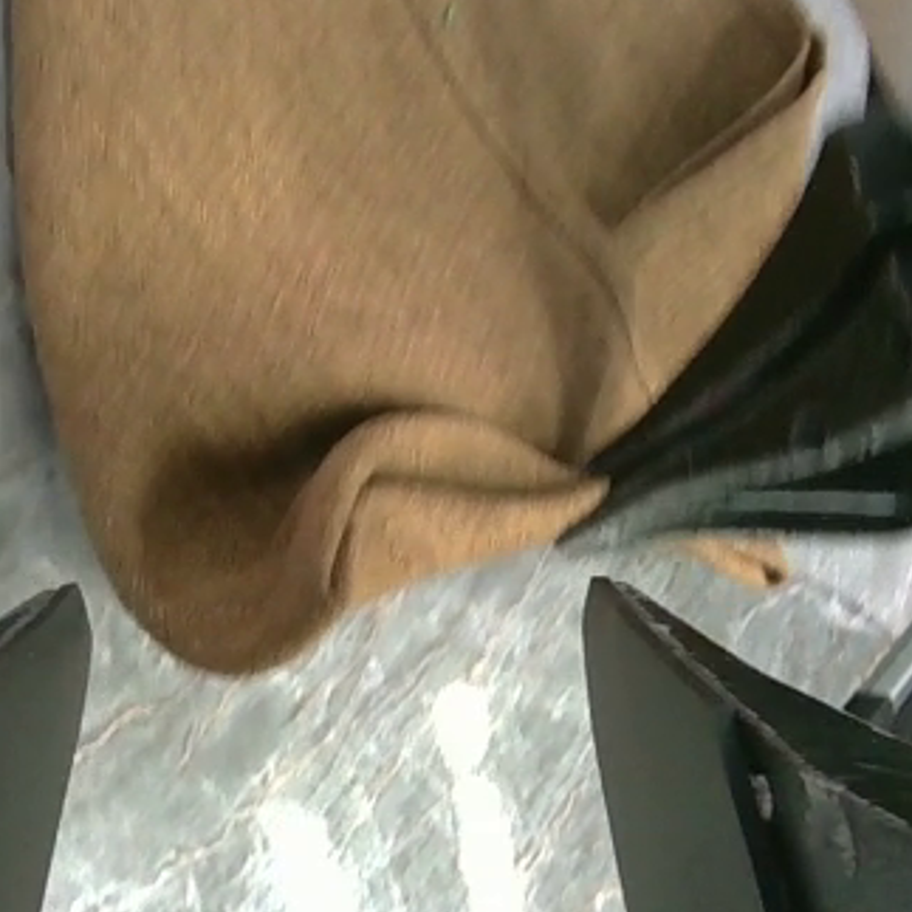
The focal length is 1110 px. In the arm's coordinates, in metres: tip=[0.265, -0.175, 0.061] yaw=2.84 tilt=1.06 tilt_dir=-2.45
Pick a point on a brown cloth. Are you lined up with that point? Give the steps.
Brown cloth: at (422, 91)
Where the gripper would land if lowered straight down: (158, 582)
Error right in the image ≈ 0.073 m
Error up in the image ≈ 0.094 m
Image right, in the arm's axes = (cos(yaw), sin(yaw)) = (cos(2.84), sin(2.84)) = (-0.955, 0.297)
Image up, in the arm's axes = (-sin(yaw), cos(yaw)) = (-0.297, -0.955)
Move = error right * image right + error up * image up = 0.073 * (-0.955, 0.297) + 0.094 * (-0.297, -0.955) = (-0.098, -0.068) m
New position = tip + move = (0.265, -0.175) + (-0.098, -0.068) = (0.167, -0.243) m
Distance to move = sqrt((-0.098)^2 + (-0.068)^2) = 0.119 m
Lined up (within 0.02 m)? 0.119 >= 0.02, so no
